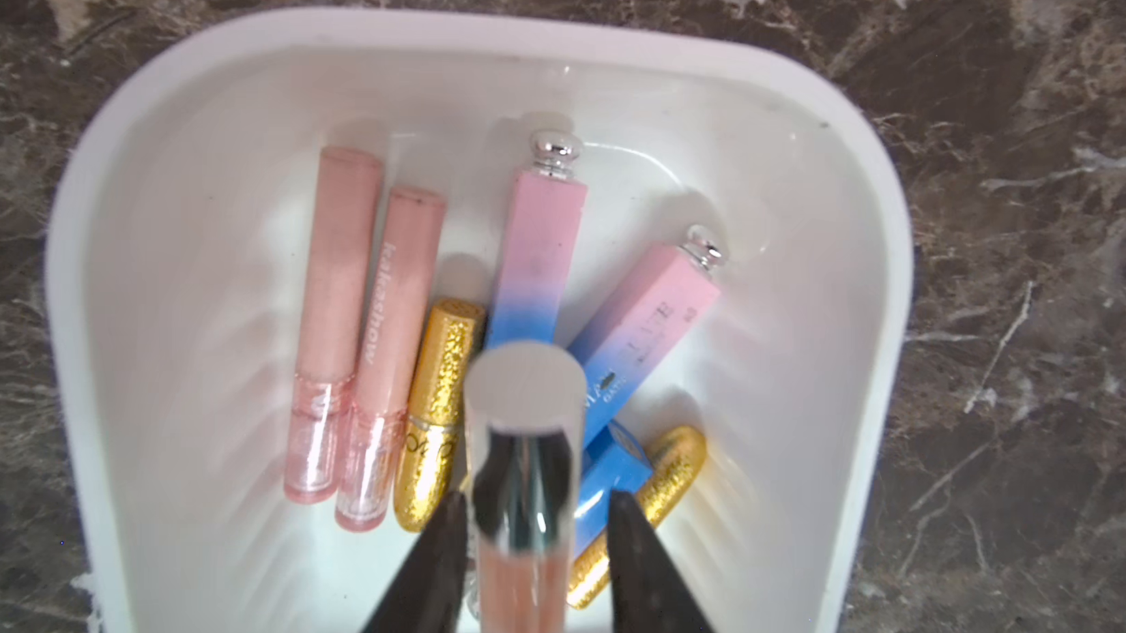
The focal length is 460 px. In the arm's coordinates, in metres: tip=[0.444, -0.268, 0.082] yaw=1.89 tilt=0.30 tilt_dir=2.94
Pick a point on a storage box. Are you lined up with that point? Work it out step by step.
Storage box: pixel (109, 272)
Spot straight below the gripper: (538, 515)
Offset right in the picture ≈ -0.076 m
Offset up in the picture ≈ 0.049 m
Picture right, in the arm's axes = (cos(yaw), sin(yaw)) = (cos(1.89), sin(1.89)) = (-0.314, 0.949)
Picture up, in the arm's axes = (-sin(yaw), cos(yaw)) = (-0.949, -0.314)
Move = offset right × picture right + offset up × picture up = -0.076 × (-0.314, 0.949) + 0.049 × (-0.949, -0.314) = (-0.023, -0.088) m
Target = tip + move = (0.444, -0.268) + (-0.023, -0.088) = (0.421, -0.356) m
Distance to move = √((-0.023)² + (-0.088)²) = 0.091 m
Lined up (within 0.02 m)? 0.091 ≥ 0.02, so no
